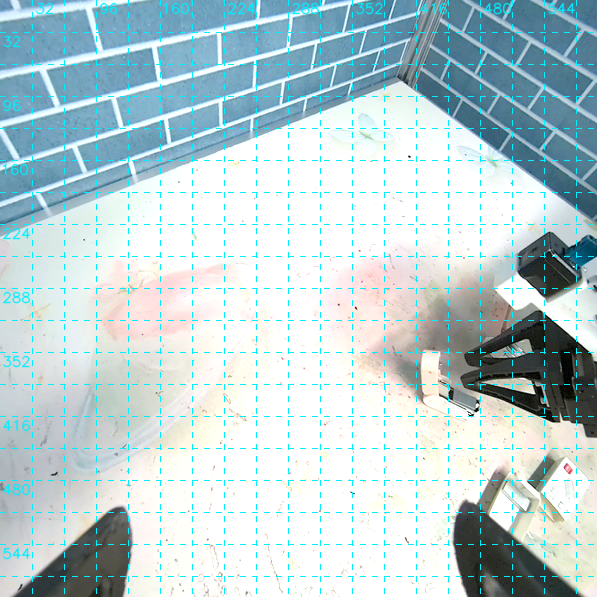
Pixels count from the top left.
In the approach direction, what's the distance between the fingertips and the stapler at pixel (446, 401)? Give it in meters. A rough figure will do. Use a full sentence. The along-axis distance from the fingertips to the stapler at pixel (446, 401) works out to 0.22 meters.
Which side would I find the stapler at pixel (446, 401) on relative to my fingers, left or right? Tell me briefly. The stapler at pixel (446, 401) lies to the gripper's right.
